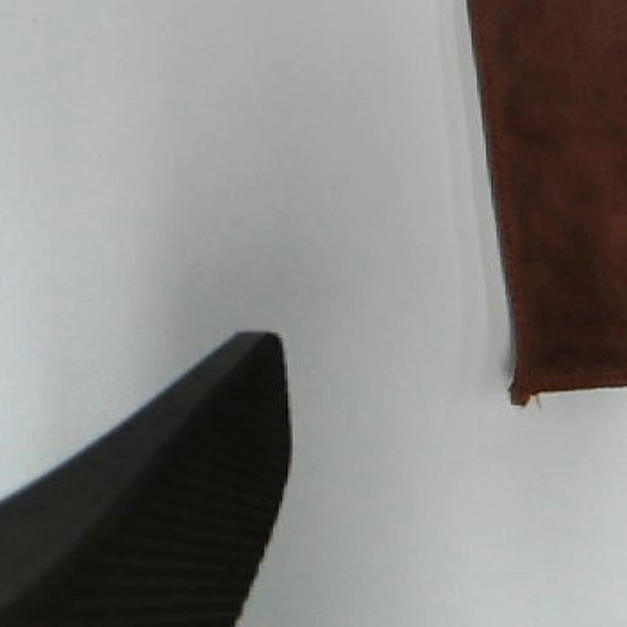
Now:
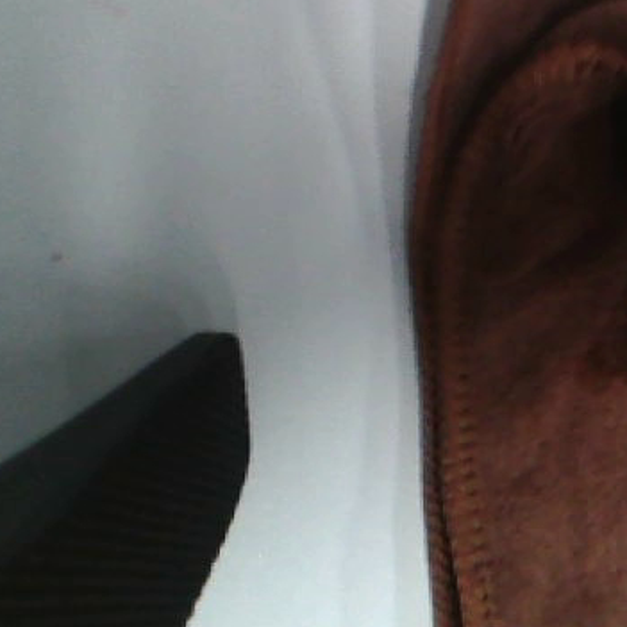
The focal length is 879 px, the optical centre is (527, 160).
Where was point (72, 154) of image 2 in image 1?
out of view
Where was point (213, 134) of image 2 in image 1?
out of view
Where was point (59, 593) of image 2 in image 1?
on the gripper
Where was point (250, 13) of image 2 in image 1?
out of view
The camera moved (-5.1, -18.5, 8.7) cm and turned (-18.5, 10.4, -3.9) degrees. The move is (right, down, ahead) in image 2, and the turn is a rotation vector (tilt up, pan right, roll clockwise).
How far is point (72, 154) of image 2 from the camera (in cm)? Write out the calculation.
Match in image 1: out of view, so can't triangulate
Depth ≈ 11.1 cm
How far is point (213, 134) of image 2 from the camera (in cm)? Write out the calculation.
Match in image 1: out of view, so can't triangulate
Depth ≈ 11.9 cm
